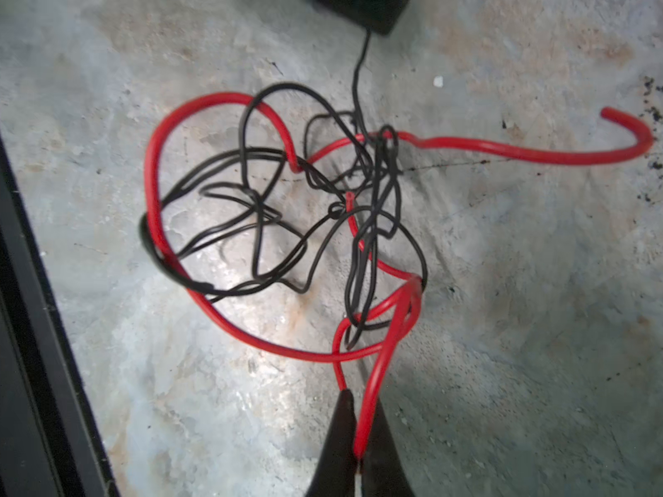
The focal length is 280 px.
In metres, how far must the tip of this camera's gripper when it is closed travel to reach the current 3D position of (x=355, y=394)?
0.02

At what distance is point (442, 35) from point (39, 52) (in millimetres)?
197

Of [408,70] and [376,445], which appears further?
[408,70]

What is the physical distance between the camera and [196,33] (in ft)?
0.47

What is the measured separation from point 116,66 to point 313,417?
0.18 metres

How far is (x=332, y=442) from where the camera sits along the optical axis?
71mm

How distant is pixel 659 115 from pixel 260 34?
192mm

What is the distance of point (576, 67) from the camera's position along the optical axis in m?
0.12

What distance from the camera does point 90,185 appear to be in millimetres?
140

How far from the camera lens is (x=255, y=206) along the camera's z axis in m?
0.13

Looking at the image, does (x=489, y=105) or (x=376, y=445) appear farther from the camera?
(x=489, y=105)

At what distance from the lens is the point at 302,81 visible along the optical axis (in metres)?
0.13

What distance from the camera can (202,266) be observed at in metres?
0.13

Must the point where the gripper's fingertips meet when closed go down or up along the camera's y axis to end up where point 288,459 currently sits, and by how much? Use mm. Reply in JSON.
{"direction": "down", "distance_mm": 32}

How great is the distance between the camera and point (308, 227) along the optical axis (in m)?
0.13

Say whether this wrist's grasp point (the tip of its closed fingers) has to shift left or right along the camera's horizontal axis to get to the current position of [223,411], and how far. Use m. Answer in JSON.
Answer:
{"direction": "left", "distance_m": 0.053}

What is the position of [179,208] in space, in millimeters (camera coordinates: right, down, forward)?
(-69, -17, 135)

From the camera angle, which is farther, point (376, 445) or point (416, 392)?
point (416, 392)

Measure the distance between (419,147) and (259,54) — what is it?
0.291 feet

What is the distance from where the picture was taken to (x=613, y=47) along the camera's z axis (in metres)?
0.12

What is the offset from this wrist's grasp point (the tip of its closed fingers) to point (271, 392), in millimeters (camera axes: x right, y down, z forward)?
(-33, 8, 27)

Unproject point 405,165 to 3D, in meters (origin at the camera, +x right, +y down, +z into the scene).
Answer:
(0.034, -0.036, 0.125)

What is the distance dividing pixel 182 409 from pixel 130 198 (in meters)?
0.09

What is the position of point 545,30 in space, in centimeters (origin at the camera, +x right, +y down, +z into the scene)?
(10.3, -9.9, 12.4)

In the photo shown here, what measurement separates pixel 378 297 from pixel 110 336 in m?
0.12
